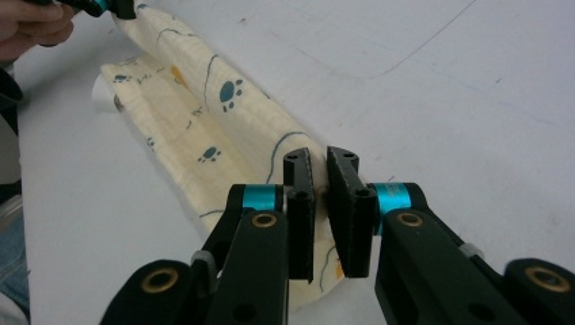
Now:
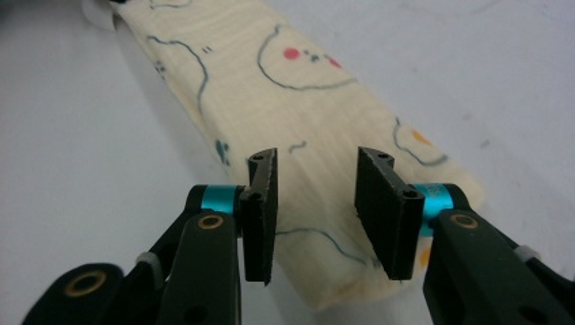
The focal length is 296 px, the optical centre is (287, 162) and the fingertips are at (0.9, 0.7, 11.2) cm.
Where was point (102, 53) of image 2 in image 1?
[107, 132]
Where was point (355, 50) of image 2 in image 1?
[297, 113]
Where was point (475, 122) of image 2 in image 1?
[384, 162]
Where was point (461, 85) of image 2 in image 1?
[374, 134]
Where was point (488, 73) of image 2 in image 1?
[394, 122]
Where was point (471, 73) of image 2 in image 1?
[381, 123]
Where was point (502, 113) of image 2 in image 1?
[403, 152]
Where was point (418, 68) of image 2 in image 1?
[342, 123]
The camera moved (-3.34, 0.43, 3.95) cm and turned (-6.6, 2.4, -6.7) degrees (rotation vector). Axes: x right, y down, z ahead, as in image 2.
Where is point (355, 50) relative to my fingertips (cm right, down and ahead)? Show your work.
Same point in image 1: (297, 113)
Lens distortion: small
Without the rotation = (297, 113) rotated by (6.6, -2.4, 6.7) degrees = (293, 78)
Parallax in x = 293 - 355 = -62 px
Pixels from centre = 293 - 287 = 6 px
Depth = (focal length * move right - pixels from centre * move ahead) / parallax = (296 * (-3.34) - 6 * 3.95) / (-62) = (-988.64 - 23.7) / (-62) = -1012.34 / (-62) = 16.3 cm
Right of the camera = (x - centre x) * depth / focal length = (355 - 287) * 16.3 / 296 = 3.7 cm
Down from the camera = (y - centre y) * depth / focal length = (50 - 162) * 16.3 / 296 = -6.2 cm
From the fingertips = (right, down, depth) - fingertips = (3.7, -6.2, 16.3) - (0.9, 0.7, 11.2) = (2.8, -6.9, 5.1) cm
Between the fingers? no
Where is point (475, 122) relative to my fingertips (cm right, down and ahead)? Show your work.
Same point in image 1: (384, 162)
Lens distortion: small
Without the rotation = (384, 162) rotated by (6.6, -2.4, 6.7) degrees = (372, 139)
Parallax in x = 372 - 475 = -103 px
Pixels from centre = 372 - 287 = 85 px
Depth = (focal length * move right - pixels from centre * move ahead) / parallax = (296 * (-3.34) - 85 * 3.95) / (-103) = (-988.64 - 335.75) / (-103) = -1324.39 / (-103) = 12.9 cm
Right of the camera = (x - centre x) * depth / focal length = (475 - 287) * 12.9 / 296 = 8.2 cm
Down from the camera = (y - centre y) * depth / focal length = (122 - 162) * 12.9 / 296 = -1.7 cm
From the fingertips = (right, down, depth) - fingertips = (8.2, -1.7, 12.9) - (0.9, 0.7, 11.2) = (7.3, -2.4, 1.7) cm
Between the fingers? no
